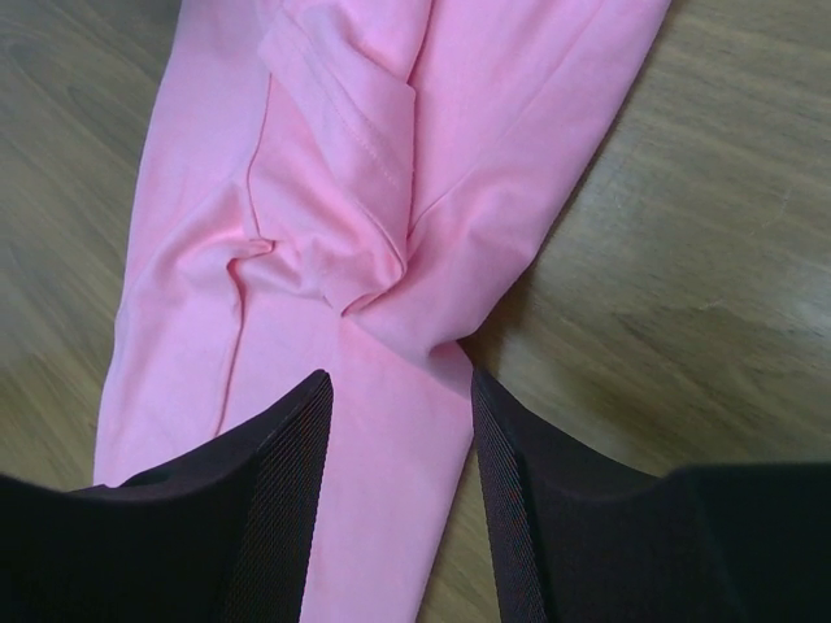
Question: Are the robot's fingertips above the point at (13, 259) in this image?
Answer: No.

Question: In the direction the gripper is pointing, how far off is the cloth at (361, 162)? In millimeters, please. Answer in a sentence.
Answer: It's 91 millimeters.

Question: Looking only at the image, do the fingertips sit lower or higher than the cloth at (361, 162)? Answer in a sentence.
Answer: In the image, the fingertips appear lower than the cloth at (361, 162).

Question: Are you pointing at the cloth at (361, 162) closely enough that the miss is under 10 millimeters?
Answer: No

